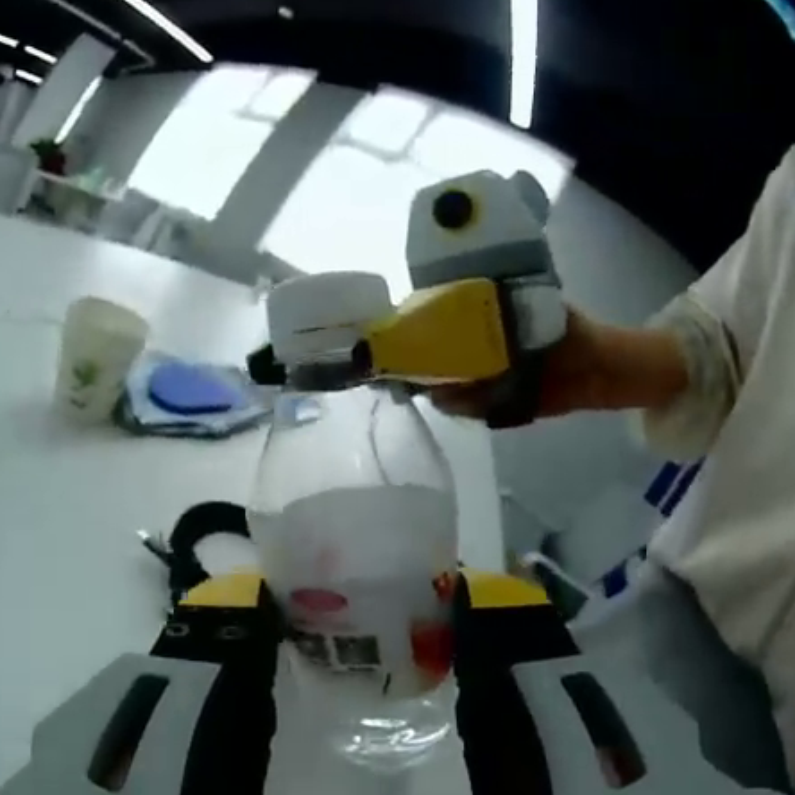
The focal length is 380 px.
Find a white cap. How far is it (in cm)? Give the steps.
Pixel: (319, 310)
Edge pixels: (269, 328), (388, 295)
Size in the image = sqrt((388 - 269)**2 + (328 - 295)**2) = 123 px
Actual size ~ 2.9 cm
Depth = focal length * actual size / size in the image = 380 * 2.9 / 123 = 9.0 cm
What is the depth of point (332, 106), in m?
2.407
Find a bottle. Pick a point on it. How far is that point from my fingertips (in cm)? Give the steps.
Where the fingertips would meet: at (344, 558), depth ~ 12.4 cm
Bottle: at (355, 498), depth ~ 7.9 cm
Forward = object depth - fingertip depth = 7.9 - 12.4 = -4.5 cm
Right of the fingertips ~ 0.3 cm
Down from the fingertips ~ -3.2 cm
Distance = sqrt(forward**2 + right**2 + down**2) = sqrt((-4.5)**2 + 0.3**2 + (-3.2)**2) = 5.5 cm
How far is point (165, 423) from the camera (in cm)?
29.9
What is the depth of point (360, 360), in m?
0.077
